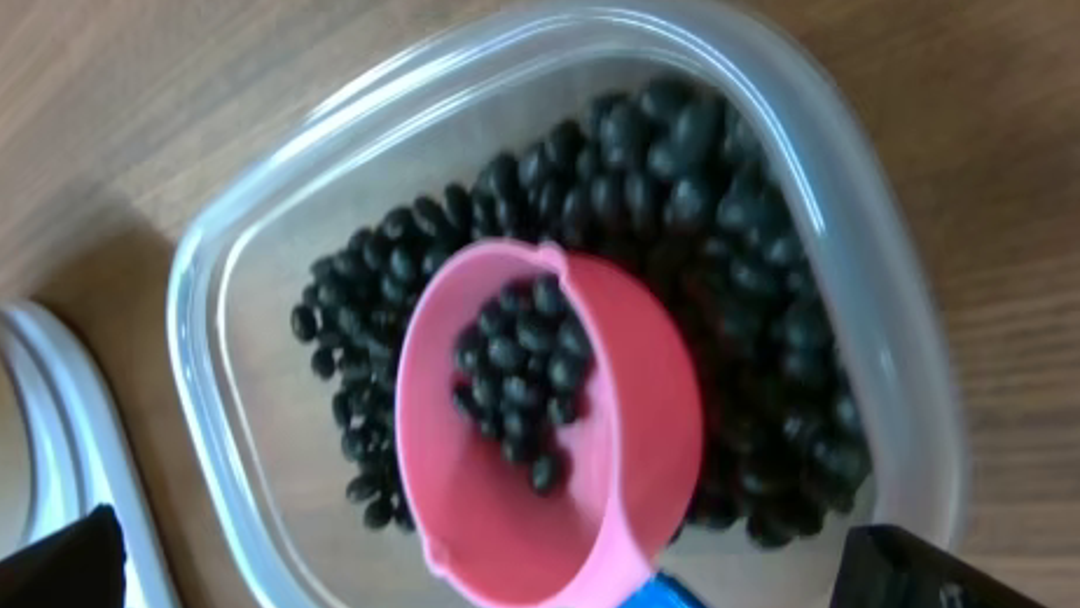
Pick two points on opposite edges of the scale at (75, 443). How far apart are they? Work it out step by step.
Real size ≈ 5.1 cm
Opposite edges: (28, 530), (140, 491)
Apparent size = √((140 - 28)² + (530 - 491)²) = 119 px
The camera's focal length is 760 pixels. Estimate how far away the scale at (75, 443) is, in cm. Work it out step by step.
Distance = focal length · real size / apparent size = 760 · 5.1 / 119 = 32.6 cm
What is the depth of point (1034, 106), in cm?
14.2
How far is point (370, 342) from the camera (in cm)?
20.0
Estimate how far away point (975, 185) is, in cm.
15.0
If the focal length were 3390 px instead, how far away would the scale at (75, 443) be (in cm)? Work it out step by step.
Distance = focal length · real size / apparent size = 3390 · 5.1 / 119 = 145.3 cm
